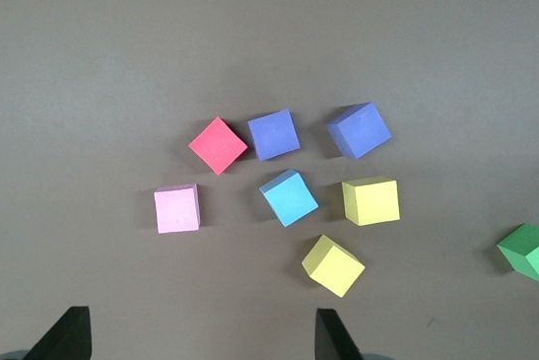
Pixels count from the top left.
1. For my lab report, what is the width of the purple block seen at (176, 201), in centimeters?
approx. 6.2 centimeters
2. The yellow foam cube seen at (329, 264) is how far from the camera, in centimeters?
approx. 57.4 centimeters
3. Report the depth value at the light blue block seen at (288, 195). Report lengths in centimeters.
approx. 56.0 centimeters
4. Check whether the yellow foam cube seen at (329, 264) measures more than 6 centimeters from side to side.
yes
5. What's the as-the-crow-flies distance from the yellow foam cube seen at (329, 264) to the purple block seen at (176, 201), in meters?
approx. 0.247 meters
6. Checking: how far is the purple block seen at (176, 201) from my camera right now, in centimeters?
approx. 55.9 centimeters
